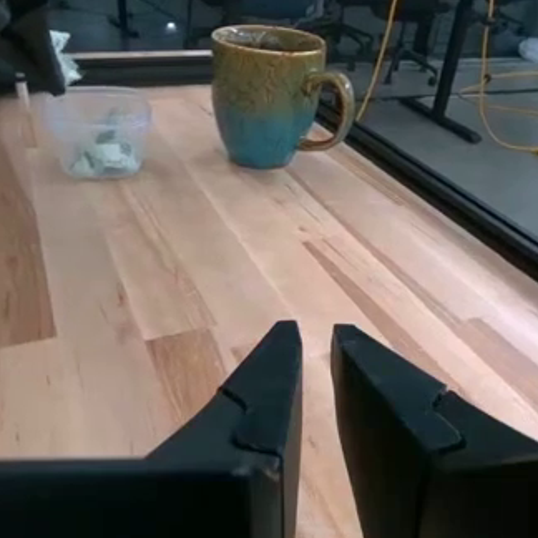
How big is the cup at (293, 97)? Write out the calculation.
True size ~ 12.2 cm
Edges: (213, 97), (352, 97)
Apparent size = 352 - 213 = 139 px
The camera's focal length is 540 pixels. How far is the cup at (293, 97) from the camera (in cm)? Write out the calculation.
Distance from the camera = focal length * true size / apparent size = 540 * 12.2 / 139 = 47.4 cm
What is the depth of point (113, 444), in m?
0.251
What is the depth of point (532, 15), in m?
4.439
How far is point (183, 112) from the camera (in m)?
0.630
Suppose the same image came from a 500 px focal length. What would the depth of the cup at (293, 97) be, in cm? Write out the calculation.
Distance from the camera = focal length * true size / apparent size = 500 * 12.2 / 139 = 43.9 cm
